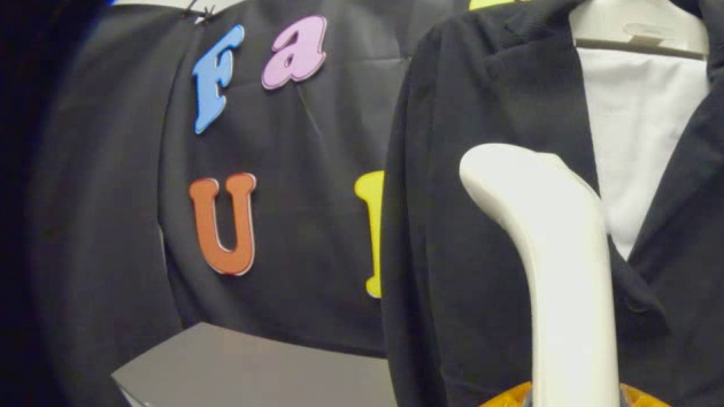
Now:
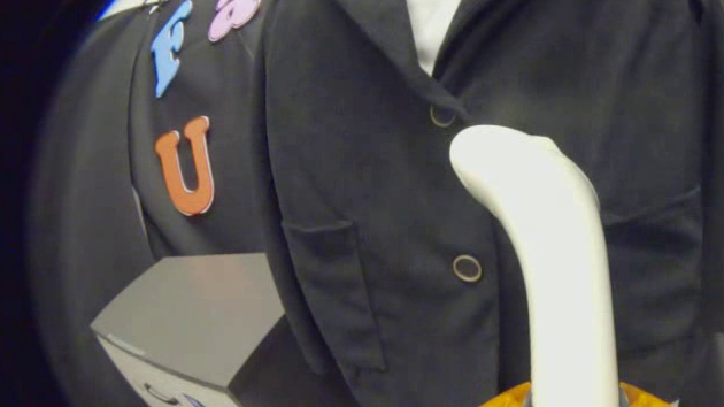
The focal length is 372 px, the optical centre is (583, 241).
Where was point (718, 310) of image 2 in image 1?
out of view
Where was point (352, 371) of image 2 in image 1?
out of view
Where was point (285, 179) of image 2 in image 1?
[449, 333]
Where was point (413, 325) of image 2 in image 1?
out of view
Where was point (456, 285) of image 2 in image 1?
out of view
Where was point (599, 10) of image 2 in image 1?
out of view
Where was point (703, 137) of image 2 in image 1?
out of view
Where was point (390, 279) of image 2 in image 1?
out of view
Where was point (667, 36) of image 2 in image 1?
out of view
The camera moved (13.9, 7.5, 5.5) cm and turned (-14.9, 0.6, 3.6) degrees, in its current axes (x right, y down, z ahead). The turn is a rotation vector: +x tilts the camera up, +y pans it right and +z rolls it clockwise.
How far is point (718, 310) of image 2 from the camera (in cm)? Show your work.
In image 1: out of view, so can't triangulate
Estimated depth ≈ 34.5 cm
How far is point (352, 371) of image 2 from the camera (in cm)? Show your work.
In image 1: out of view, so can't triangulate
Estimated depth ≈ 27.9 cm
